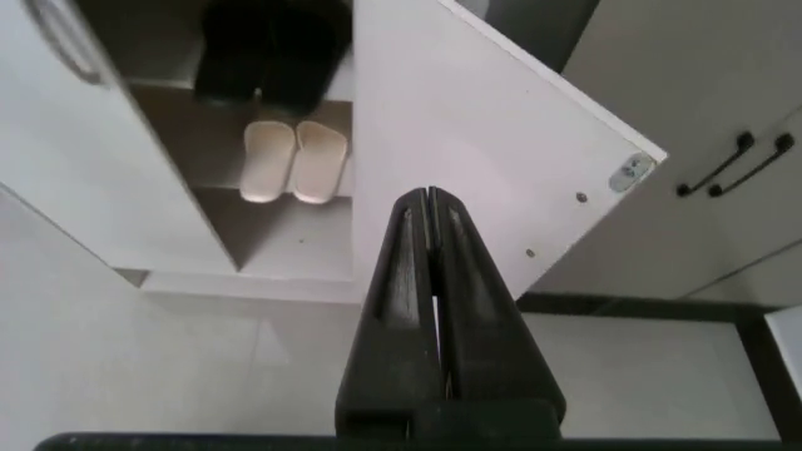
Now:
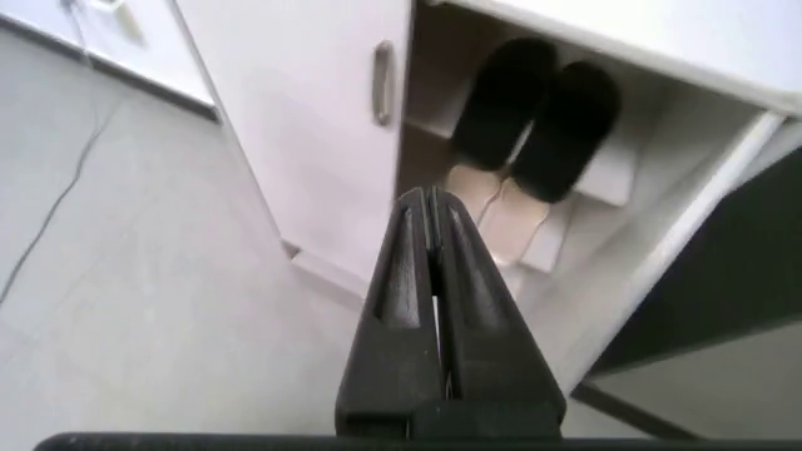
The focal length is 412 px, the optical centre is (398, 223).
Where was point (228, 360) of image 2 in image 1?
[100, 412]
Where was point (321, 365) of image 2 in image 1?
[207, 377]
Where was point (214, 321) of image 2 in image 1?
[72, 379]
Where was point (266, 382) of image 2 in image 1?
[151, 418]
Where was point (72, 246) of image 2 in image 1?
out of view
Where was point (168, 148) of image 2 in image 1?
out of view
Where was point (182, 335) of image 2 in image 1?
[34, 409]
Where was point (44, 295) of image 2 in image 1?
out of view
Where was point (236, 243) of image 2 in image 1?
[76, 291]
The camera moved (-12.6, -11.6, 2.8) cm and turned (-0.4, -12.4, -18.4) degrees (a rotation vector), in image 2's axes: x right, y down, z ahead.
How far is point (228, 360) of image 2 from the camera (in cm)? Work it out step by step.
In image 1: (100, 412)
Lens distortion: small
Without the rotation = (100, 412) rotated by (0.4, 12.4, 18.4) degrees = (182, 308)
Shift in y = 308 − 360 = -52 px
Pixels from centre = 308 − 223 = 85 px
Depth = (focal length × move down − pixels from centre × move ahead) ÷ shift = (412 × (-11.6) − 85 × 2.8) ÷ (-52) = (-4779.2 − 238) ÷ (-52) = -5017.2 ÷ (-52) = 96.5 cm
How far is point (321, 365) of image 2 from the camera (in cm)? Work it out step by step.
In image 1: (207, 377)
Lens distortion: small
Without the rotation = (207, 377) rotated by (0.4, 12.4, 18.4) degrees = (272, 313)
Shift in y = 313 − 365 = -52 px
Pixels from centre = 313 − 223 = 90 px
Depth = (focal length × move down − pixels from centre × move ahead) ÷ shift = (412 × (-11.6) − 90 × 2.8) ÷ (-52) = (-4779.2 − 252) ÷ (-52) = -5031.2 ÷ (-52) = 96.8 cm
